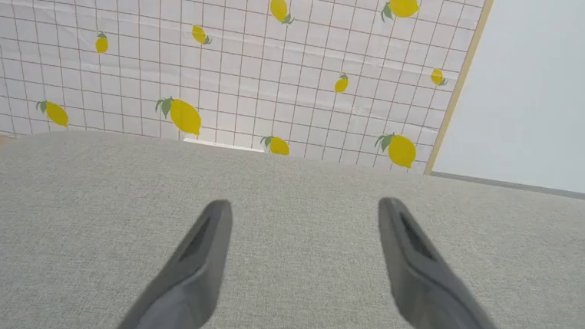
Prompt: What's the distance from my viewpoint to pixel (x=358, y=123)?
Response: 986 millimeters from the camera.

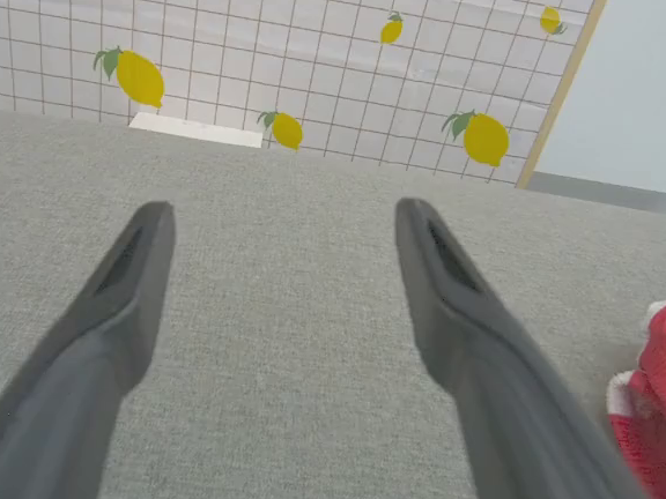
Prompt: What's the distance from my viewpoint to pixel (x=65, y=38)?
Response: 821 millimeters from the camera.

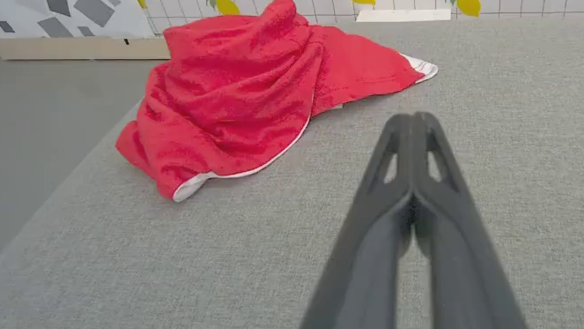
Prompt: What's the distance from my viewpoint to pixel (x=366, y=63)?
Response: 356 millimeters from the camera.

